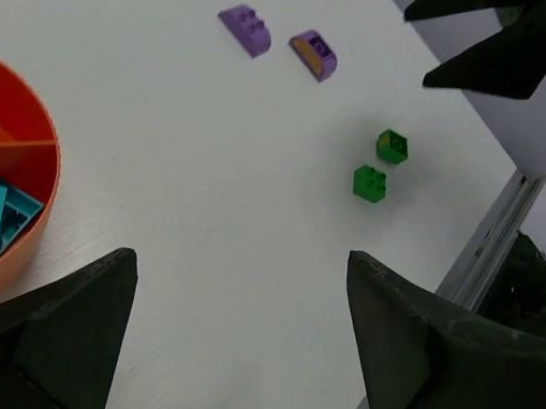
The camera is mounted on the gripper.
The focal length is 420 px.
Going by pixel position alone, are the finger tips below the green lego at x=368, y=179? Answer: Yep.
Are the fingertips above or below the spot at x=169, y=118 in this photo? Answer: Below.
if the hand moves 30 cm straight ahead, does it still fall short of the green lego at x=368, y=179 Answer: Nope.
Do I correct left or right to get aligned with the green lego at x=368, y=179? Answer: Right.
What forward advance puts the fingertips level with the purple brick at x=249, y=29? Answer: Approximately 0.369 m.
